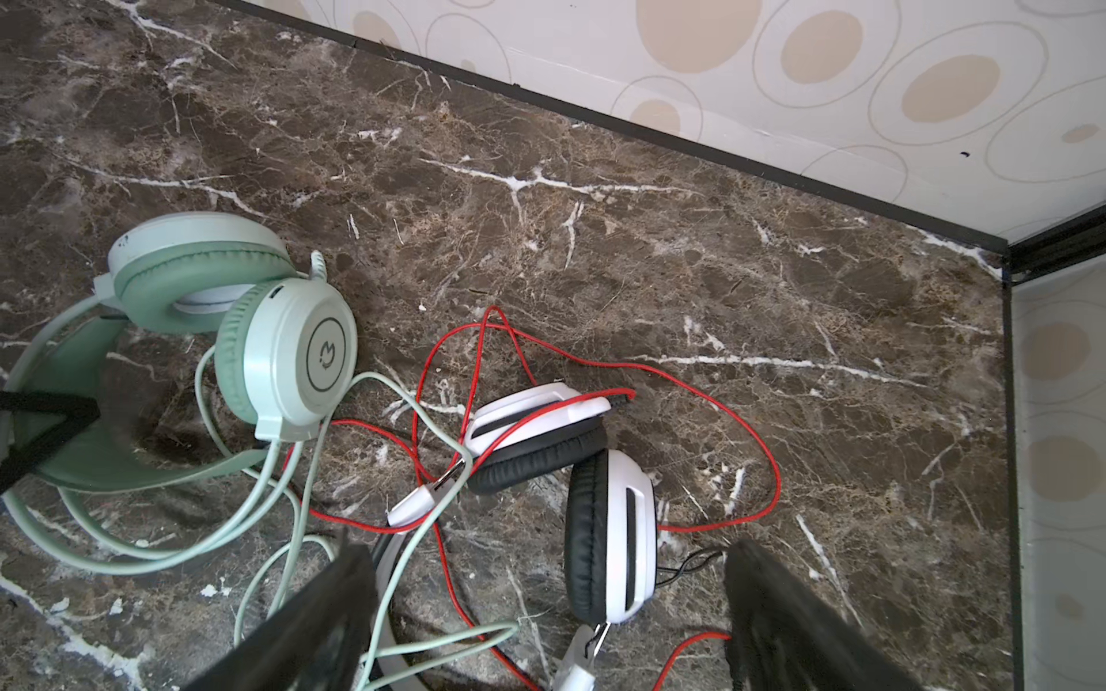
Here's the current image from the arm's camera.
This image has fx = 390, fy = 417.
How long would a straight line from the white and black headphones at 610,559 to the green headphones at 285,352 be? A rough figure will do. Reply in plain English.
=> The direct distance between the white and black headphones at 610,559 and the green headphones at 285,352 works out to 0.22m.
